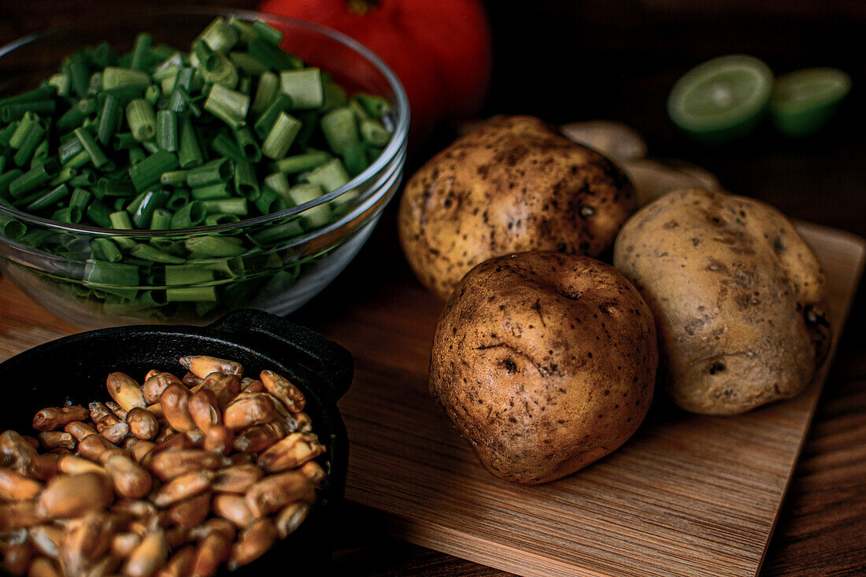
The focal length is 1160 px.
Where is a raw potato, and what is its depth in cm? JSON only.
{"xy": [509, 201], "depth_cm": 37.5}
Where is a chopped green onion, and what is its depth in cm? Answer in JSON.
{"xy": [189, 146], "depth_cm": 37.2}
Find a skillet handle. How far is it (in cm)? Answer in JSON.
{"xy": [295, 346], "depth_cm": 32.8}
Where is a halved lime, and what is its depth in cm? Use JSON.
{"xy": [721, 98], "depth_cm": 52.3}
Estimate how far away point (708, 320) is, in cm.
35.0
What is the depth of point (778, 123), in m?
0.53
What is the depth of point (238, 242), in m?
0.35
